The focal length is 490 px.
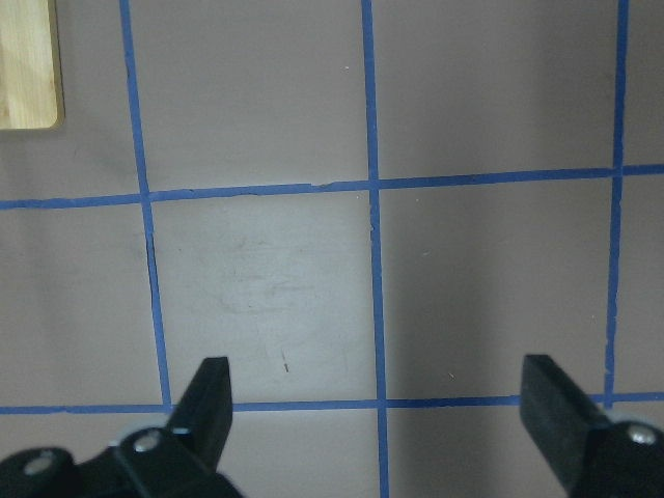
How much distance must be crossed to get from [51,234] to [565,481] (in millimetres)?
546

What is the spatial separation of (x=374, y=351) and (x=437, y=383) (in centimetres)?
7.7

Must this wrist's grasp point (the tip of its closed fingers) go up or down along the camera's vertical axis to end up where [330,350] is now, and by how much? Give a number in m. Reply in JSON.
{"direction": "down", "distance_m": 0.072}

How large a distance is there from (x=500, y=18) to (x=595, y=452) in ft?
1.482

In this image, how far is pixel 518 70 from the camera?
0.466 m

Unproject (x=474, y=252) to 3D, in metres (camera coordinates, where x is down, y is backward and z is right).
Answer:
(0.005, -0.496, 0.137)

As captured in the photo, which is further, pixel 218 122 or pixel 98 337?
pixel 98 337

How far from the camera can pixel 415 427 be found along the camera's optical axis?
53.0cm

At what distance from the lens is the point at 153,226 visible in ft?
1.673

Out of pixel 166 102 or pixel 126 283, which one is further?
pixel 126 283

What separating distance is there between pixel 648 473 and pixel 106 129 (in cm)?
53.0

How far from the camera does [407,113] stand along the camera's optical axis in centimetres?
47.8

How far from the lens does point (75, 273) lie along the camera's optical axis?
52.3 centimetres

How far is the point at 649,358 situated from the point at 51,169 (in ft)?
2.149

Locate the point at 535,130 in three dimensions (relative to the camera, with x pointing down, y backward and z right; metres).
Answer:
(-0.114, -0.474, 0.191)

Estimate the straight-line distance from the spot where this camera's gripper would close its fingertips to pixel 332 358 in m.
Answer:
0.373

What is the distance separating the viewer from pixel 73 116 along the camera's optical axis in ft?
1.627

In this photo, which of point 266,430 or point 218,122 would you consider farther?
point 266,430

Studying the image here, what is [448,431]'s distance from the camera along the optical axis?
1.734 ft

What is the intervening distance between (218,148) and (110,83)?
126 millimetres

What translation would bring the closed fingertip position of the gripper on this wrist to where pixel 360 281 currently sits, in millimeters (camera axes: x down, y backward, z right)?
(-3, -348, 10)

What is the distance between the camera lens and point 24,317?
0.534 metres

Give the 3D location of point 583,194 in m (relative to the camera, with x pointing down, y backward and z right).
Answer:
(-0.052, -0.481, 0.241)

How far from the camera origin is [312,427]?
21.13 inches

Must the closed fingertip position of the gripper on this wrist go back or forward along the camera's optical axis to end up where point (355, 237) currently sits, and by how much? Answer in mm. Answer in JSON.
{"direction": "forward", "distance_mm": 341}
